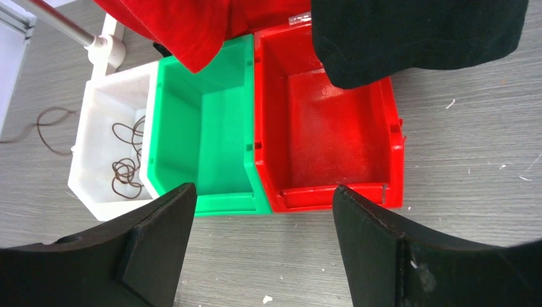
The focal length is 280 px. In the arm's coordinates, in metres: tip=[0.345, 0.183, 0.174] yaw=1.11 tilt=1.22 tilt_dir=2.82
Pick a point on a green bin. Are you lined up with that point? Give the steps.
Green bin: pixel (191, 109)
Going straight down, the gripper lands at: (319, 218)
Error right in the image ~ -0.150 m
Error up in the image ~ 0.142 m
Image right, in the arm's axes = (cos(yaw), sin(yaw)) = (cos(1.11), sin(1.11)) = (0.445, 0.896)
Image up, in the arm's axes = (-sin(yaw), cos(yaw)) = (-0.896, 0.445)
Move = error right * image right + error up * image up = -0.150 * (0.445, 0.896) + 0.142 * (-0.896, 0.445) = (-0.194, -0.071) m
New position = tip + move = (0.345, 0.183) + (-0.194, -0.071) = (0.151, 0.112) m
Length of the move = sqrt((-0.194)**2 + (-0.071)**2) = 0.207 m
Lined up (within 0.02 m)? 0.207 >= 0.02, so no
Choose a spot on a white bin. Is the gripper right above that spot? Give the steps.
White bin: pixel (105, 102)
Going straight down, the gripper lands at: (319, 218)
Error right in the image ~ -0.271 m
Error up in the image ~ 0.162 m
Image right, in the arm's axes = (cos(yaw), sin(yaw)) = (cos(1.11), sin(1.11)) = (0.445, 0.896)
Image up, in the arm's axes = (-sin(yaw), cos(yaw)) = (-0.896, 0.445)
Move = error right * image right + error up * image up = -0.271 * (0.445, 0.896) + 0.162 * (-0.896, 0.445) = (-0.266, -0.171) m
New position = tip + move = (0.345, 0.183) + (-0.266, -0.171) = (0.079, 0.012) m
Length of the move = sqrt((-0.266)**2 + (-0.171)**2) = 0.316 m
Lined up (within 0.02 m)? 0.316 >= 0.02, so no
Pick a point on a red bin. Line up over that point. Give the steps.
Red bin: pixel (332, 121)
Going straight down, the gripper lands at: (319, 218)
Error right in the image ~ 0.023 m
Error up in the image ~ 0.105 m
Image right, in the arm's axes = (cos(yaw), sin(yaw)) = (cos(1.11), sin(1.11)) = (0.445, 0.896)
Image up, in the arm's axes = (-sin(yaw), cos(yaw)) = (-0.896, 0.445)
Move = error right * image right + error up * image up = 0.023 * (0.445, 0.896) + 0.105 * (-0.896, 0.445) = (-0.084, 0.067) m
New position = tip + move = (0.345, 0.183) + (-0.084, 0.067) = (0.261, 0.250) m
Length of the move = sqrt((-0.084)**2 + 0.067**2) = 0.107 m
Lined up before the move (within 0.02 m)? 0.107 >= 0.02, so no
